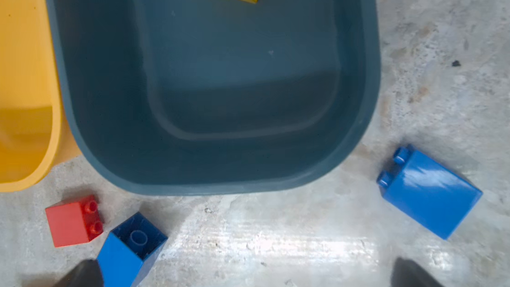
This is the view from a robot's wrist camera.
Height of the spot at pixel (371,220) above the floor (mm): 0
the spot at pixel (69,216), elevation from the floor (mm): 15
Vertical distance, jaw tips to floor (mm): 114
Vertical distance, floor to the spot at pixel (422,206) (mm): 15
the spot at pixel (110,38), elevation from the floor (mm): 32
